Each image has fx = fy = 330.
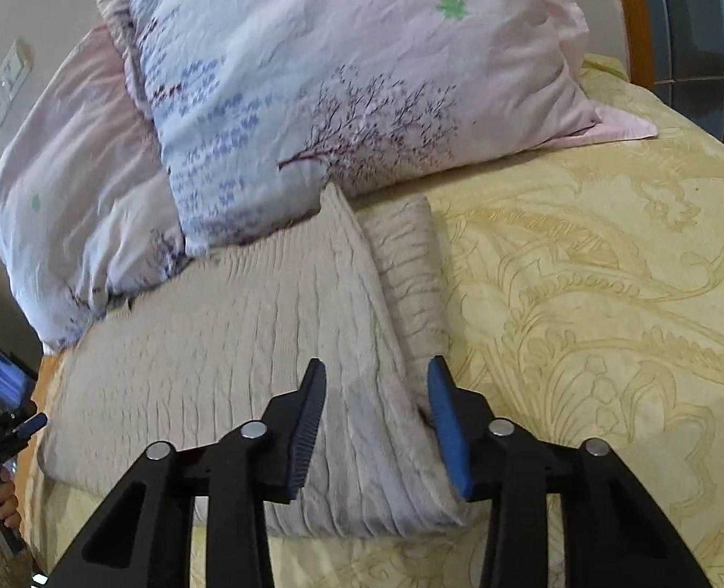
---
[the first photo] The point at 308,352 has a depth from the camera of 7 inches.
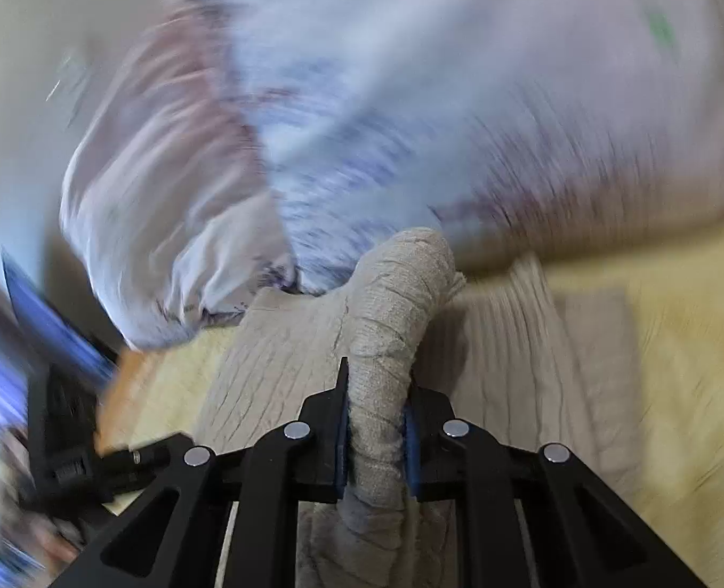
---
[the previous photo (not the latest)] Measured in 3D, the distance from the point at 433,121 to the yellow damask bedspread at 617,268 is 6 inches.
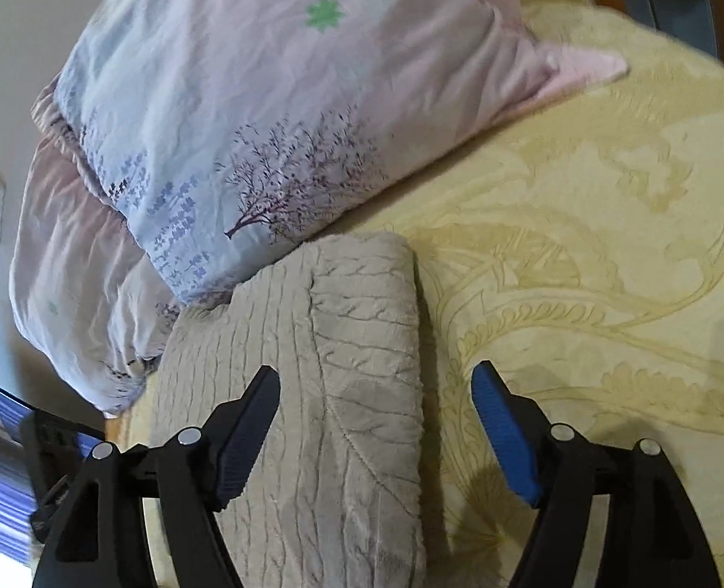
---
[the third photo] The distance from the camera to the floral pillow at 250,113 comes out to 7 inches.
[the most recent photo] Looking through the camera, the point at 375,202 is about 10 inches away.
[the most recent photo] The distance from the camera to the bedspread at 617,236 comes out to 5 inches.
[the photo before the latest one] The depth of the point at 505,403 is 5 inches.
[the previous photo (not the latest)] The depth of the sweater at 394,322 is 4 inches.
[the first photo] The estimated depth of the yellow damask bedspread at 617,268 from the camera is 6 inches.
